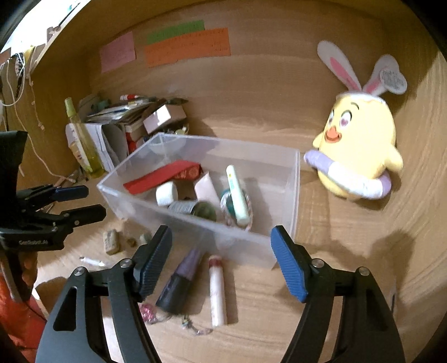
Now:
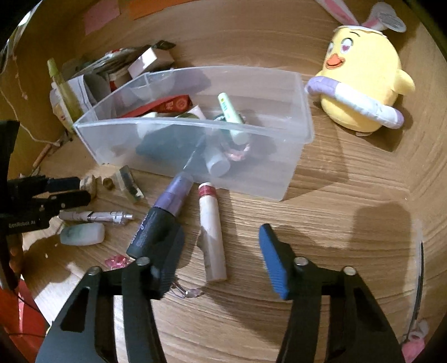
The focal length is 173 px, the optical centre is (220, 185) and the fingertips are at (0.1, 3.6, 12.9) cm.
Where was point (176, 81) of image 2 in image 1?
[189, 146]
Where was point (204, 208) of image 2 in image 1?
[212, 275]
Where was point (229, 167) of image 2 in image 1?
[233, 243]
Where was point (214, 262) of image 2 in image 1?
[219, 313]
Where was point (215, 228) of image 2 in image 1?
[220, 290]
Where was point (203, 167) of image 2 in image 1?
[212, 241]
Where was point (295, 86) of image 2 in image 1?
[293, 163]
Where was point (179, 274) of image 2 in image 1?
[193, 318]
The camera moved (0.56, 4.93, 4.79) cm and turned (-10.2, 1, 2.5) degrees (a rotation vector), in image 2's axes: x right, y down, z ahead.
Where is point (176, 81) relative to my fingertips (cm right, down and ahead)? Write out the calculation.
In image 1: (189, 146)
Lens distortion: too large to triangulate
Depth ≈ 23.6 cm
Right of the camera ≈ -7.1 cm
Down from the camera ≈ -16.8 cm
Offset = (right, down, depth) - fingertips = (-7.1, -16.8, 23.6) - (0.1, 3.6, 12.9) = (-7.2, -20.4, 10.7) cm
Would the fingertips close on that exact spot? no
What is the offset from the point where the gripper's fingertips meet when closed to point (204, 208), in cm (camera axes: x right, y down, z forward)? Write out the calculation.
In image 1: (212, 275)
Lens distortion: too large to triangulate
Depth ≈ 13.7 cm
Right of the camera = (x - centre x) * depth / focal length = (204 - 220) * 13.7 / 173 = -1.3 cm
Down from the camera = (y - centre y) * depth / focal length = (208 - 185) * 13.7 / 173 = 1.8 cm
Offset = (right, down, depth) - fingertips = (-1.3, 1.8, 13.7) - (0.1, 3.6, 12.9) = (-1.4, -1.8, 0.8) cm
Would the fingertips close on that exact spot? maybe
